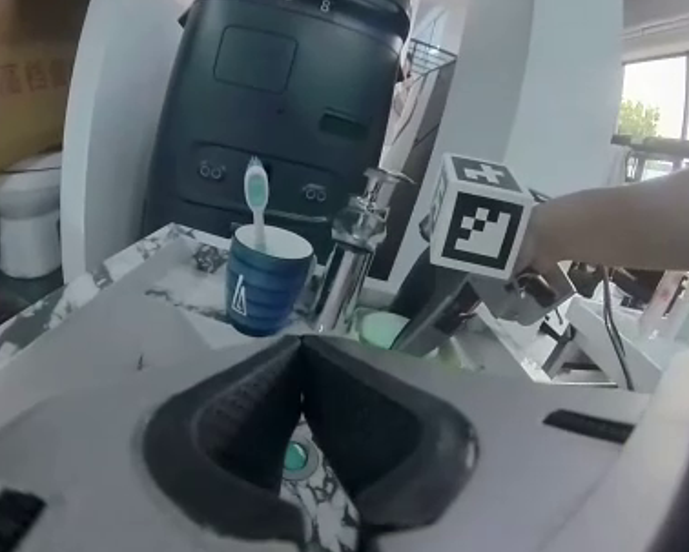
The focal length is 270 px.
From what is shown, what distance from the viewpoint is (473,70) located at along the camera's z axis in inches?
15.28

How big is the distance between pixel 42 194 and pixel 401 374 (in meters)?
1.035

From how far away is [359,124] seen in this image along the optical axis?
0.547 meters

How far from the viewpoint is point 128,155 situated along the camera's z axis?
0.563 metres

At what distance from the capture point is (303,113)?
1.610 ft

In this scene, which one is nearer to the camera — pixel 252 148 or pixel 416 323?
pixel 416 323

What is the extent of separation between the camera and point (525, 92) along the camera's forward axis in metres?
0.280

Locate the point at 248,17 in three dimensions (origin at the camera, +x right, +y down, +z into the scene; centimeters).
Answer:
(-17.7, -50.7, 36.4)

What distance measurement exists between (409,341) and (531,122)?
31.7cm

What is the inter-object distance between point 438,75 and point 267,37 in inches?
22.92

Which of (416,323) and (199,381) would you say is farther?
(416,323)

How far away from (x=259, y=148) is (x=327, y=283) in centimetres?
37.3

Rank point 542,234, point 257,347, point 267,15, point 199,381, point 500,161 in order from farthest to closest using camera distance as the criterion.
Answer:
point 267,15 → point 500,161 → point 542,234 → point 257,347 → point 199,381

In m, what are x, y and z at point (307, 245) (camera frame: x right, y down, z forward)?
(-0.035, -0.029, 0.259)

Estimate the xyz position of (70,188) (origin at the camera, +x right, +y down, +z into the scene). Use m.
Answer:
(-0.673, -0.174, 0.452)

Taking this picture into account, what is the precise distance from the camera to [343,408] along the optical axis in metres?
0.093

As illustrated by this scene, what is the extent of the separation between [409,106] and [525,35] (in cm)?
76.6

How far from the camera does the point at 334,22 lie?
0.413m

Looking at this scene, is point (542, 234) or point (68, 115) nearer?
point (542, 234)

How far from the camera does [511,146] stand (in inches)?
12.29

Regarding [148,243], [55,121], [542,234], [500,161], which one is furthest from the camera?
[55,121]

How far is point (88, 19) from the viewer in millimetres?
270
